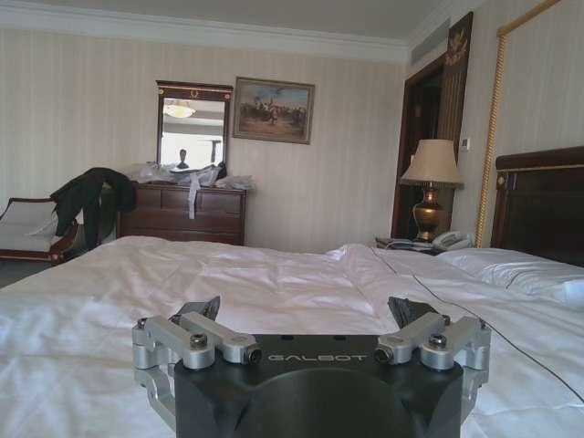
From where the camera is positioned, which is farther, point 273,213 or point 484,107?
point 273,213

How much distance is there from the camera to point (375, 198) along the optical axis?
3887 mm

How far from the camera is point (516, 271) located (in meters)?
1.424

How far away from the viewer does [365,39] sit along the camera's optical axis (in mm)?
3696

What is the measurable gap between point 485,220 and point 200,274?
6.182 feet

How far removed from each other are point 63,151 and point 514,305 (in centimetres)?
404.8

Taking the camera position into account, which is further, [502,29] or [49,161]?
[49,161]

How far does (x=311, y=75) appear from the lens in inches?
145.99

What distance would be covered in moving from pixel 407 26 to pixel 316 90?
104.1 cm

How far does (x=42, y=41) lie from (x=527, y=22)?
13.518ft

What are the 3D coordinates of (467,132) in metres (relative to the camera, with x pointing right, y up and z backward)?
(1.288, 0.640, -2.545)

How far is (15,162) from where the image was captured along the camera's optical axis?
358.7cm

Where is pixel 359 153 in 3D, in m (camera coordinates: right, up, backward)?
(0.770, 0.730, -3.826)

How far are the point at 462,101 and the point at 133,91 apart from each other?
3.048 m

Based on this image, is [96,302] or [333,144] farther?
[333,144]

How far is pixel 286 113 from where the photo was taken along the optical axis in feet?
12.195

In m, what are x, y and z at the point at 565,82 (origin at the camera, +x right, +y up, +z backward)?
(1.356, 0.682, -1.732)

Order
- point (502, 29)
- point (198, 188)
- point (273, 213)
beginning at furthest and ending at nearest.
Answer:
point (273, 213) → point (198, 188) → point (502, 29)

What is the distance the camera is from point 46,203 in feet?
11.630

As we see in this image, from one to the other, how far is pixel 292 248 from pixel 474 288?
2907 millimetres

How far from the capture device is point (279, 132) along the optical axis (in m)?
3.735

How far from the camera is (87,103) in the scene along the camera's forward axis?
3.579 meters

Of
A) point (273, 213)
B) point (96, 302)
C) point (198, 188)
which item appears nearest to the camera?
point (96, 302)
